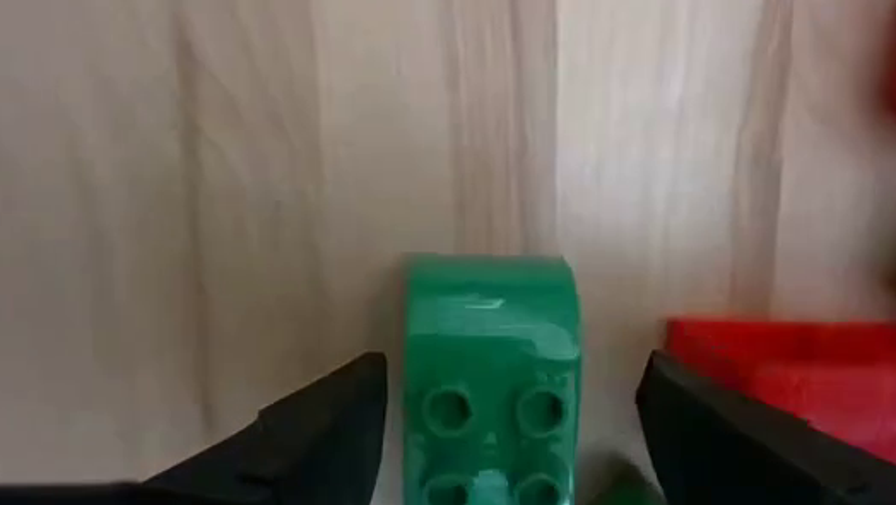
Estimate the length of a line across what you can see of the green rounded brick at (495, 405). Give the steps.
Actual size ≈ 3.0 cm
Endpoints: (402, 403), (578, 407)
Apparent size = √((578 - 402)² + (407 - 403)²) = 176 px
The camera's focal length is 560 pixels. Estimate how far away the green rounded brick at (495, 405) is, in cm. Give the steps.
Depth = focal length · actual size / apparent size = 560 · 3.0 / 176 = 9.5 cm
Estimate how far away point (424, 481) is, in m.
0.09
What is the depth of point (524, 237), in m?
0.11
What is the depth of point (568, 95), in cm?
10.9
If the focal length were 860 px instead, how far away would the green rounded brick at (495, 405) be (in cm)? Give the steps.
Depth = focal length · actual size / apparent size = 860 · 3.0 / 176 = 14.7 cm
